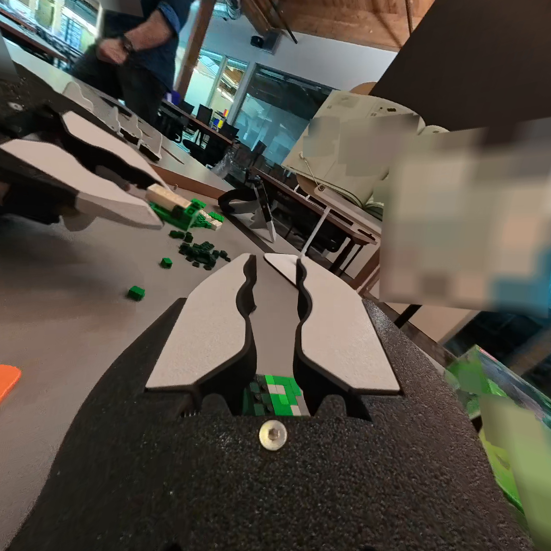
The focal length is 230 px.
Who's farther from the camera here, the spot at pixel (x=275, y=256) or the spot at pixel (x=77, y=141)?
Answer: Of the spot at pixel (x=275, y=256) and the spot at pixel (x=77, y=141), the more remote from the camera is the spot at pixel (x=275, y=256).
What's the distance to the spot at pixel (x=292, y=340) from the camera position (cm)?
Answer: The distance between the lens and the spot at pixel (x=292, y=340) is 27.7 cm.
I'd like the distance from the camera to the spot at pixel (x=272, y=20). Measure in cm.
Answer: Measured from the camera, the spot at pixel (x=272, y=20) is 449.8 cm away.
